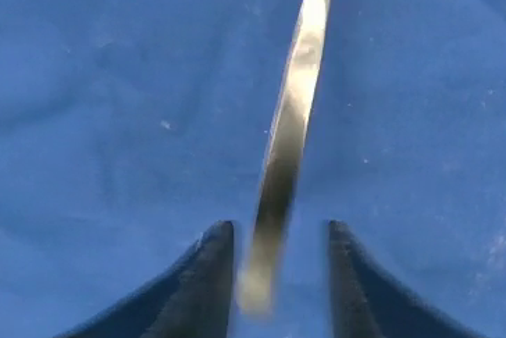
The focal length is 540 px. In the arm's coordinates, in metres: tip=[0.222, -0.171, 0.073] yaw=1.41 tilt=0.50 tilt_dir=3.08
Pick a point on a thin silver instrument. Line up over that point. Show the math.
Thin silver instrument: at (300, 81)
Where the gripper would land: (295, 161)
Gap right in the image ≈ 0.002 m
Gap up in the image ≈ 0.030 m
Image right, in the arm's axes = (cos(yaw), sin(yaw)) = (cos(1.41), sin(1.41)) = (0.160, 0.987)
Image up, in the arm's axes = (-sin(yaw), cos(yaw)) = (-0.987, 0.160)
Move = gap right × image right + gap up × image up = 0.002 × (0.160, 0.987) + 0.030 × (-0.987, 0.160) = (-0.029, 0.007) m
New position = tip + move = (0.222, -0.171) + (-0.029, 0.007) = (0.193, -0.164) m
Distance to move = √((-0.029)² + 0.007²) = 0.030 m
Lined up already (within 0.02 m)? 0.030 ≥ 0.02, so no
